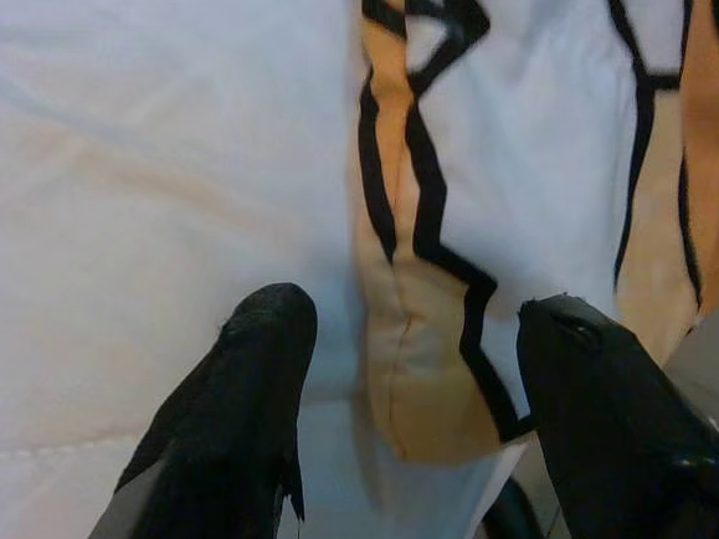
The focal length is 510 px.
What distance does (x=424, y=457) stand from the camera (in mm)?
116

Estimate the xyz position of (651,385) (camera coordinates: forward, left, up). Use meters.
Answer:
(0.065, -0.038, -0.015)

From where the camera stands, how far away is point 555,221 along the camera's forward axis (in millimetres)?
117

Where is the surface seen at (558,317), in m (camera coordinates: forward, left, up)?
(0.086, -0.034, -0.008)

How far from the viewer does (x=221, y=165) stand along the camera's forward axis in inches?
4.52

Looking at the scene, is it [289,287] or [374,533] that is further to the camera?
[374,533]

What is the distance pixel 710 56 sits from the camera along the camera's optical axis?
0.501 ft

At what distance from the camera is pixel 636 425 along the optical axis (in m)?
0.061

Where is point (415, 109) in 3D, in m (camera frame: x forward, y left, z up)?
(0.112, -0.012, 0.035)

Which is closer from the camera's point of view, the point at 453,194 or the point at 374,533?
the point at 453,194

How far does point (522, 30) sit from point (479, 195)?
4.3 cm

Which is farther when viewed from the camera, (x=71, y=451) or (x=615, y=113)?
(x=615, y=113)

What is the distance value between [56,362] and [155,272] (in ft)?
0.084

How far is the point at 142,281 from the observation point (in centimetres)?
10.7

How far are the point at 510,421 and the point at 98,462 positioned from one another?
0.086 m

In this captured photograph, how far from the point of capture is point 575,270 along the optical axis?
0.120 metres

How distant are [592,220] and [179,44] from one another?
0.357 feet

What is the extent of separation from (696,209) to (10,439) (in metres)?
0.203

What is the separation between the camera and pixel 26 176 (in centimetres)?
11.0

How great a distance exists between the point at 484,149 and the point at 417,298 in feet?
0.119

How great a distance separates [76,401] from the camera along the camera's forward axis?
0.329ft
